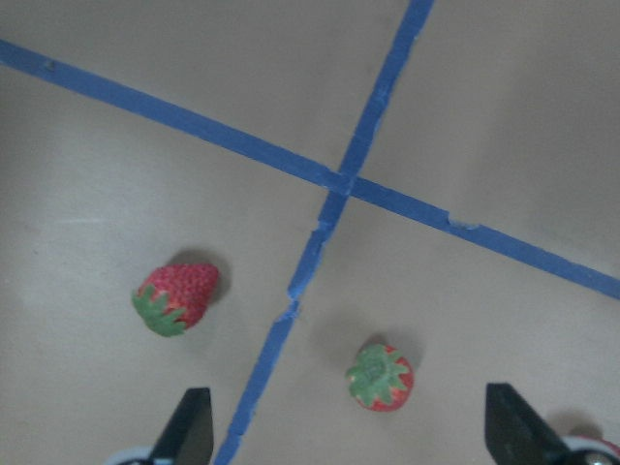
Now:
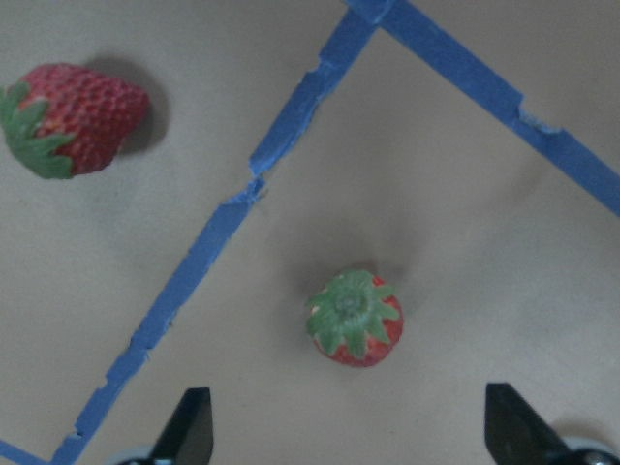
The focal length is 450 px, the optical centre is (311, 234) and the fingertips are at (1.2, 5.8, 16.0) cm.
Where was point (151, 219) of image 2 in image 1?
[229, 343]
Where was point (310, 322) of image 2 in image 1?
[351, 388]
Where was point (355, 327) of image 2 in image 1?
[381, 384]
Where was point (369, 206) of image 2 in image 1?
[371, 300]
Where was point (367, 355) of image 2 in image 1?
[394, 401]
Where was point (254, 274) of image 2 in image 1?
[305, 364]
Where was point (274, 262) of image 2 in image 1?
[317, 352]
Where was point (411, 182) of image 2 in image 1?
[394, 279]
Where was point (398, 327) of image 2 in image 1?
[410, 377]
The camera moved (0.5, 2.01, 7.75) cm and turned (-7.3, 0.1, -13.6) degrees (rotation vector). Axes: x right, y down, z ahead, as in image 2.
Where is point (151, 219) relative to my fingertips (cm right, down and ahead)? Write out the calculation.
Same point in image 1: (229, 343)
Lens distortion: small
Corrected for the turn = (229, 343) rotated by (7.3, -0.1, 13.6) degrees = (214, 263)
Parallax in x = 214 - 151 = 63 px
Pixels from centre = 214 - 311 = -97 px
Depth = (focal length * move right - pixels from centre * move ahead) / parallax = (450 * 0.5 - (-97) * 7.75) / 63 = (225 - (-751.75)) / 63 = 976.75 / 63 = 15.5 cm
Right of the camera = (x - centre x) * depth / focal length = (151 - 311) * 15.5 / 450 = -5.5 cm
Down from the camera = (y - centre y) * depth / focal length = (219 - 234) * 15.5 / 450 = -0.5 cm
Offset = (right, down, depth) - fingertips = (-5.5, -0.5, 15.5) - (1.2, 5.8, 16.0) = (-6.7, -6.3, -0.5) cm
If I closed now, would that point be between the fingertips? no
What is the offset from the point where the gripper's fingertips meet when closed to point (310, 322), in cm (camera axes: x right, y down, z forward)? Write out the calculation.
Same point in image 1: (351, 388)
Lens distortion: small
Corrected for the turn = (351, 388) rotated by (7.3, -0.1, 13.6) degrees = (319, 332)
Parallax in y = 332 - 322 = 10 px
Pixels from centre = 332 - 234 = 98 px
Depth = (focal length * move down - pixels from centre * move ahead) / parallax = (450 * 2.01 - 98 * 7.75) / 10 = (904.5 - 759.5) / 10 = 145 / 10 = 14.5 cm
Right of the camera = (x - centre x) * depth / focal length = (310 - 311) * 14.5 / 450 = 0.0 cm
Down from the camera = (y - centre y) * depth / focal length = (322 - 234) * 14.5 / 450 = 2.8 cm
Offset = (right, down, depth) - fingertips = (0.0, 2.8, 14.5) - (1.2, 5.8, 16.0) = (-1.2, -3.0, -1.5) cm
If I closed now, would that point be between the fingertips? no
